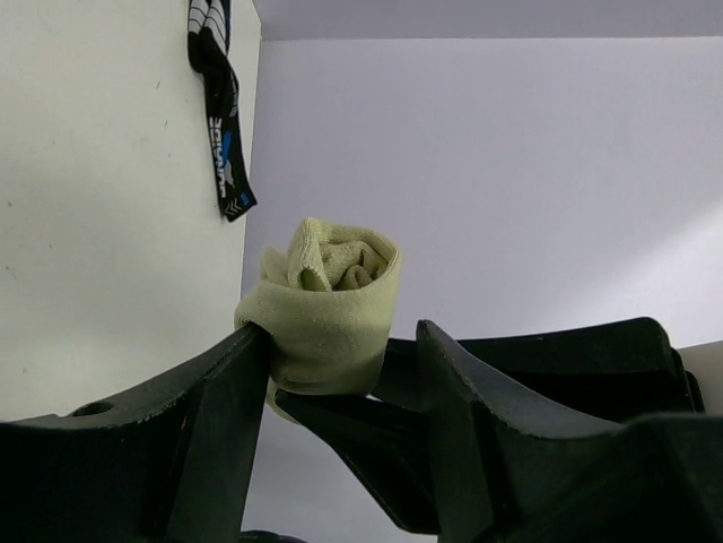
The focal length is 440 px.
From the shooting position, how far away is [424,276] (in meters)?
0.702

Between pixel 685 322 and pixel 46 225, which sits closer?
pixel 46 225

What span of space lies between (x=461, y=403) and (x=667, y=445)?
5.3 centimetres

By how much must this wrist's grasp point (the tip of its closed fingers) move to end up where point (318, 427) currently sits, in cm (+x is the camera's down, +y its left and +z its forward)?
(3.4, 0.8, 0.1)

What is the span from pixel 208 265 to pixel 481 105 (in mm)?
515

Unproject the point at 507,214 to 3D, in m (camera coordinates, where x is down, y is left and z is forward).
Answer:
(-0.096, -0.237, 0.708)

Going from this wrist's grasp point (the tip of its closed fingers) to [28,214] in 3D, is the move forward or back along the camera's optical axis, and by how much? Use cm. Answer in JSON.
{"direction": "forward", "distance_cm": 12.4}

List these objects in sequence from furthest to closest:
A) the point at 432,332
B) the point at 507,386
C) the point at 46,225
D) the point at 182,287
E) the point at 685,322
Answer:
the point at 685,322 → the point at 182,287 → the point at 46,225 → the point at 432,332 → the point at 507,386

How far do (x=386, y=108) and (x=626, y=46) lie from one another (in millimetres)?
416

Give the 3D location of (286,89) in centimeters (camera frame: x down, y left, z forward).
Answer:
(-32.4, 12.9, 77.3)

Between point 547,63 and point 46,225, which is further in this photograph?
point 547,63

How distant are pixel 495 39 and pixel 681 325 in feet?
1.819

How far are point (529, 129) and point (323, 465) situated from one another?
631 millimetres

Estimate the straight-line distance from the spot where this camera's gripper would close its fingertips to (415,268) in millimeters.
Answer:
564

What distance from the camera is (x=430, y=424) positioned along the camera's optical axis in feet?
0.392

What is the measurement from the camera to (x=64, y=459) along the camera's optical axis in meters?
0.049

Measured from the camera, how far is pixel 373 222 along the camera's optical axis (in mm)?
721

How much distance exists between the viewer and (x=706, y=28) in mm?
710

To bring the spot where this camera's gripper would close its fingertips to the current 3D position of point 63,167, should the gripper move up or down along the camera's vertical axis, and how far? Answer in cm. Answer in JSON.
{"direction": "up", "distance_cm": 9.1}

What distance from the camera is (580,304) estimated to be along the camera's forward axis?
0.678m

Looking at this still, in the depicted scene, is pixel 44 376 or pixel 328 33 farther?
pixel 328 33

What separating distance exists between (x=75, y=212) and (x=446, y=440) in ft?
1.054

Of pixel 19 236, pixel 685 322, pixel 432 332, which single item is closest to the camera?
pixel 432 332

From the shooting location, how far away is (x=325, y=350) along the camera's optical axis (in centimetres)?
12.8

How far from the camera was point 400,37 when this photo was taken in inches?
30.27

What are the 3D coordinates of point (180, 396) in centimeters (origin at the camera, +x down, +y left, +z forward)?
(2.2, 3.3, 8.0)

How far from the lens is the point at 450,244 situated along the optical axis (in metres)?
0.707
